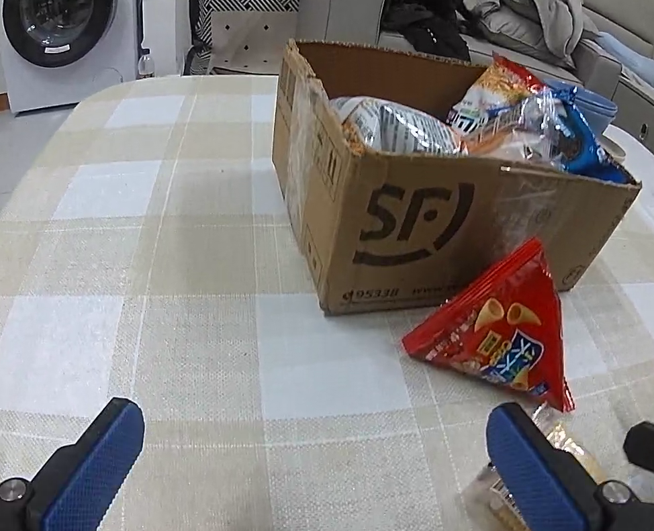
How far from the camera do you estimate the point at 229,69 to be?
88.83 inches

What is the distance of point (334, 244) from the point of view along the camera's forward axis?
0.757 ft

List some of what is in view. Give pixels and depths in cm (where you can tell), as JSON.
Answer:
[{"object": "red snack bag", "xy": [502, 333], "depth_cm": 22.6}, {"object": "cracker pack", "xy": [589, 463]}, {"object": "washing machine", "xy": [72, 4], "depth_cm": 145.3}, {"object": "cardboard box", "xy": [428, 225], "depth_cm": 23.1}]

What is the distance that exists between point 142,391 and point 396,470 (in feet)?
0.509

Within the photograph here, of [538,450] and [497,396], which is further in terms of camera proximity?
[497,396]

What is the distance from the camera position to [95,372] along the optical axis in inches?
8.82

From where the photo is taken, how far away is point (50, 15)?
146.2cm

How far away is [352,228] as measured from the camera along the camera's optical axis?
0.730ft

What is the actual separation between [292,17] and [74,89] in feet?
4.764

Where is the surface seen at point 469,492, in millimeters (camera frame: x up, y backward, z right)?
(-128, -200, 82)

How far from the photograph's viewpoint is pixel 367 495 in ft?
0.643

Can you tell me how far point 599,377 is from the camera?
0.872 feet

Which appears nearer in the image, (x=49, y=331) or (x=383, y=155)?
(x=383, y=155)

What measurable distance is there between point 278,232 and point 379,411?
171mm

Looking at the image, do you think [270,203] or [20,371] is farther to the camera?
[270,203]

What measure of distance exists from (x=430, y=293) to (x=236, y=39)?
2.779m

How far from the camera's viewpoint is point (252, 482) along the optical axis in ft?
0.637

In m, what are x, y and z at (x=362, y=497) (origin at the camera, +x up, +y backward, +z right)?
(-0.122, -0.194, 0.020)
